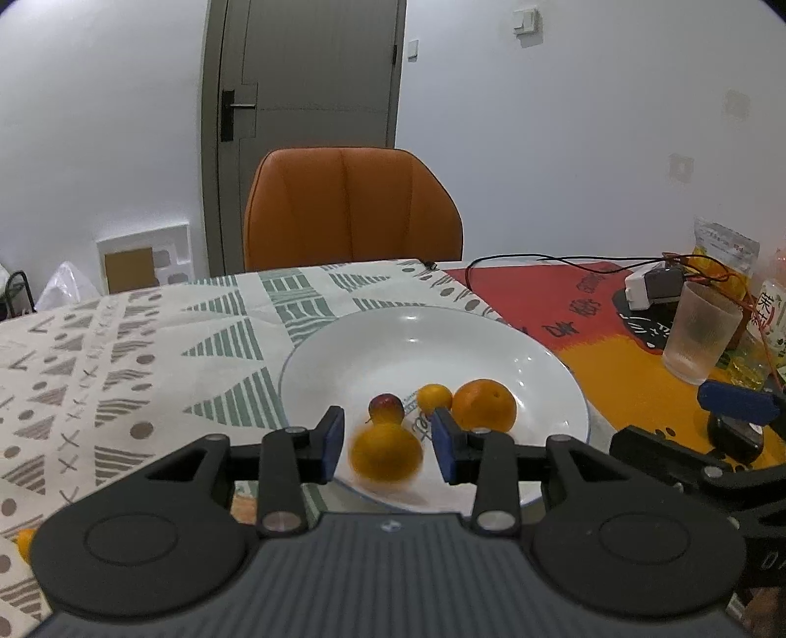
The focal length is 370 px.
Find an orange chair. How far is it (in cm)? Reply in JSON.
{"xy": [351, 211], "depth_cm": 74.5}
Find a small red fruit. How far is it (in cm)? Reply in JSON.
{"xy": [386, 406], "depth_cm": 22.9}
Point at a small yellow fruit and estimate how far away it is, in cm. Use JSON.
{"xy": [434, 396], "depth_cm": 24.0}
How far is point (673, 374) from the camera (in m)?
0.331
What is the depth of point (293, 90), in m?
1.284
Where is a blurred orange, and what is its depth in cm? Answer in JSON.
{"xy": [386, 454], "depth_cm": 17.1}
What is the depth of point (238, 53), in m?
1.098
